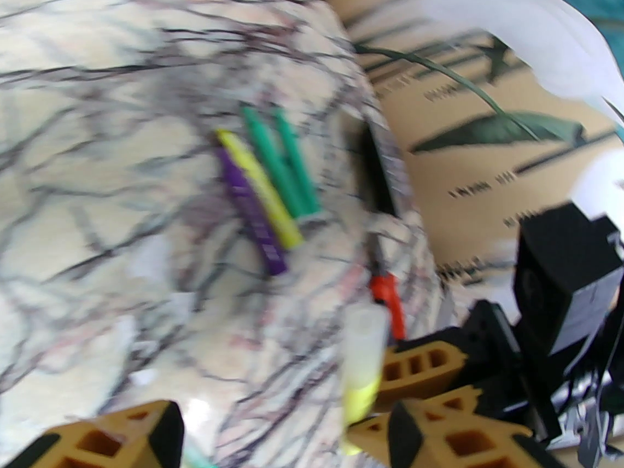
Prompt: Assume the gripper stays where it is. Does the yellow marker at pixel 284,225 need to move right to align with it? Yes or no?
Response: No

Prompt: Is the gap between the gripper fingertips and the purple marker at pixel 240,190 larger than 50cm, measured in a straight line? Yes or no?
Response: No

Prompt: Will moving the gripper forward by 9cm undershoot the yellow marker at pixel 284,225 at the fingertips? Yes or no?
Response: Yes

